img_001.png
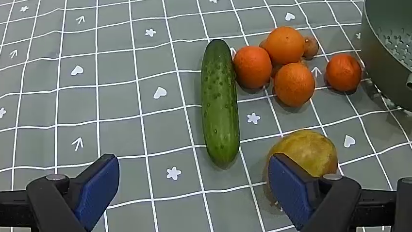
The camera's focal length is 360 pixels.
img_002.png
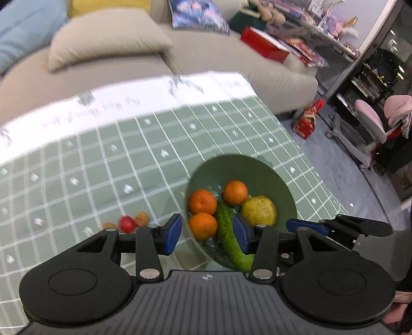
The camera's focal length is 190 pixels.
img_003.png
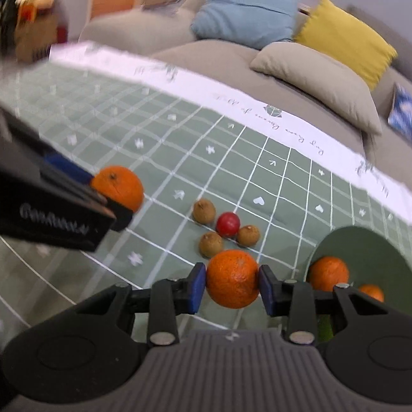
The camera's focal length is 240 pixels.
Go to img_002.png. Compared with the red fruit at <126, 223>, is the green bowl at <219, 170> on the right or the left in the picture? Right.
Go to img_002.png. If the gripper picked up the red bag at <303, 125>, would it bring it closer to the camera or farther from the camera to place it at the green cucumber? Closer.
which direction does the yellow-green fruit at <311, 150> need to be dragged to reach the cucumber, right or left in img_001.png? Left.
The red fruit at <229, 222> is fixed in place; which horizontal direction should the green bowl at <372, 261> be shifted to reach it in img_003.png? Left.
